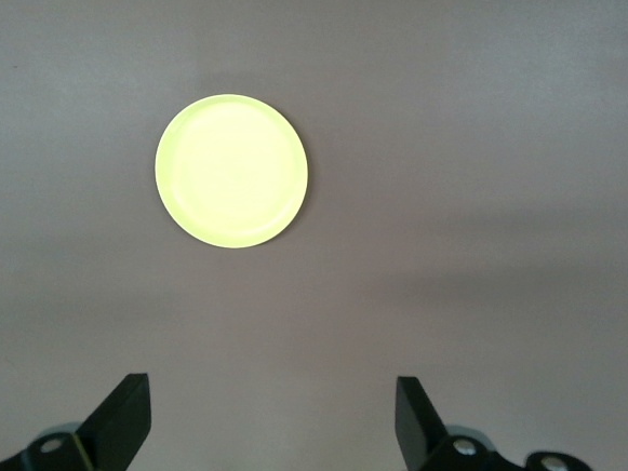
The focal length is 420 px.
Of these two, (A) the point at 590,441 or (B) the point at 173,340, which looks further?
(A) the point at 590,441

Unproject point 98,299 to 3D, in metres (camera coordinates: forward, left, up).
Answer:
(0.554, 0.290, -0.087)

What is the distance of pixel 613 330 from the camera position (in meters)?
0.566

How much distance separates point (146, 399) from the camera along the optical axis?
0.475ft

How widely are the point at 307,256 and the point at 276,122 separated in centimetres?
17.2

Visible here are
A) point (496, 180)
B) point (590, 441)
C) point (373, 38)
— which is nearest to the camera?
point (373, 38)

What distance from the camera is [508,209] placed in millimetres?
528

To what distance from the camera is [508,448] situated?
0.608m

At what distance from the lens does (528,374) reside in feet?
1.904

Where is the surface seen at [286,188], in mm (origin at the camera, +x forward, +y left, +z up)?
(516, 34, 58)

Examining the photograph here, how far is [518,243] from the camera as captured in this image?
53.8 centimetres

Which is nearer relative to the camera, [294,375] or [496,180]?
[496,180]

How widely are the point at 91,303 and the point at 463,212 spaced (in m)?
0.503

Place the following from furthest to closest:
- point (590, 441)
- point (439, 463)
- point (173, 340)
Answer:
1. point (590, 441)
2. point (173, 340)
3. point (439, 463)

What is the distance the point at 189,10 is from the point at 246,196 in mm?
223

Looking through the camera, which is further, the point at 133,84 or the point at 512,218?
the point at 512,218

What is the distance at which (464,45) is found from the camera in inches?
19.06

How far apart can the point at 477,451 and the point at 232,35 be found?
1.614 ft

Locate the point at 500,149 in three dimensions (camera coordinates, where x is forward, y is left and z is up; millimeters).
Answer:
(511, -227, 105)

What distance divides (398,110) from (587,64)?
22.4cm

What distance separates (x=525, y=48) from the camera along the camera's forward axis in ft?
1.590

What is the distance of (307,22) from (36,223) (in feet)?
1.390

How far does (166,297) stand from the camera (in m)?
0.554
